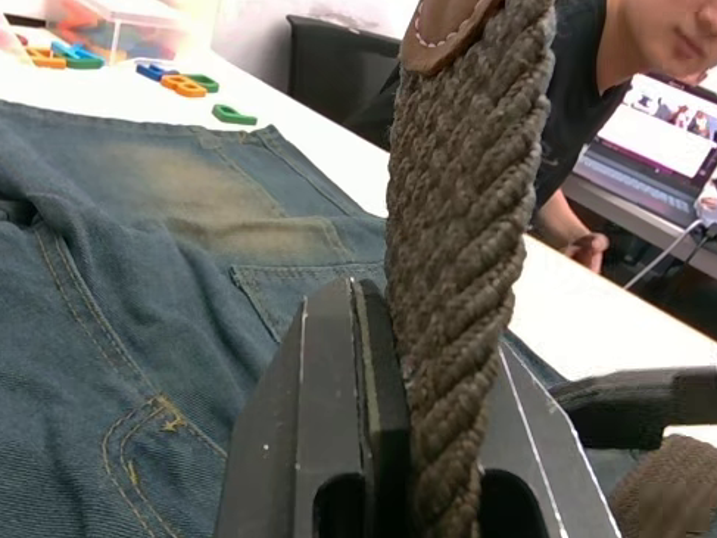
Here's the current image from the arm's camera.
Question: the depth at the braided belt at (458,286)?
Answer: About 6.2 cm

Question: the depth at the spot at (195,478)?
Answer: About 20.7 cm

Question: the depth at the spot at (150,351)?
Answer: About 25.5 cm

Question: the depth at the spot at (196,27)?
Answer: About 68.2 cm

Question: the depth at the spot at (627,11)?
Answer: About 75.5 cm

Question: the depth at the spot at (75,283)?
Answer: About 26.8 cm

